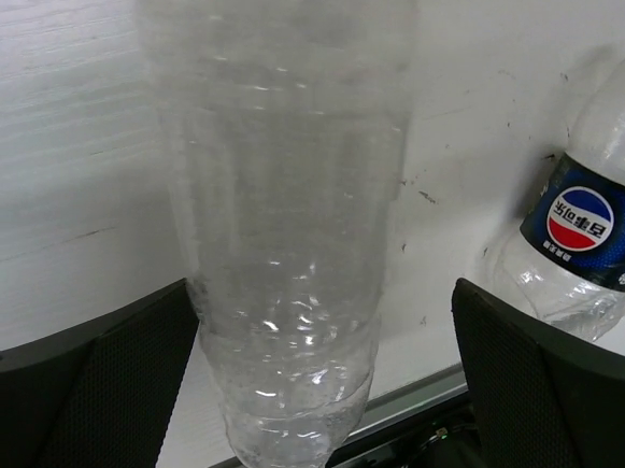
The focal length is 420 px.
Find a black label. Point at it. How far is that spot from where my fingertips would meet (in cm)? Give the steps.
Where the fingertips would meet: at (326, 288), depth ≈ 14.9 cm
Black label: at (606, 231), depth ≈ 16.6 cm
Forward = object depth - fingertip depth = 16.6 - 14.9 = 1.7 cm
Right of the fingertips ≈ 11.0 cm
Down from the fingertips ≈ -2.0 cm
Straight-line distance = √(forward² + right² + down²) = √(1.7² + 11.0² + (-2.0)²) = 11.3 cm
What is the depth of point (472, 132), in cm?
17.7
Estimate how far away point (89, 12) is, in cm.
11.1
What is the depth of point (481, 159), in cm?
18.7
